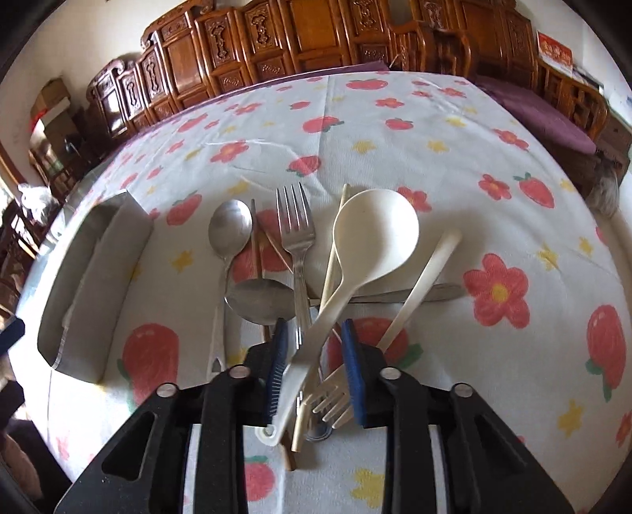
Question: How far into the scene is the spot at (145, 229), counting from the camera?
Answer: Depth: 22.4 cm.

Question: What's the depth to the spot at (199, 305)?
Answer: I'd estimate 16.8 cm.

Question: Give the 3D distance separating the spot at (308, 251) and the spot at (119, 202).
Answer: Straight line: 24.7 cm.

Question: camera distance: the spot at (119, 202) less than the spot at (172, 80)? Write 1 for yes and 0 for no.
Answer: 1

Question: Is the spot at (393, 116) farther from the camera than the spot at (308, 251)? Write 1 for yes and 0 for no.
Answer: 1

Question: Estimate how far from the lens the spot at (190, 212) is.
Answer: It's about 23.2 cm away.

Question: Not the pixel distance, the real one: how far is the spot at (190, 212) from the spot at (393, 116)?
Answer: Around 27.4 cm.

Question: I'm wondering how far the spot at (199, 305) is from the spot at (145, 229).
Answer: Straight line: 13.7 cm.

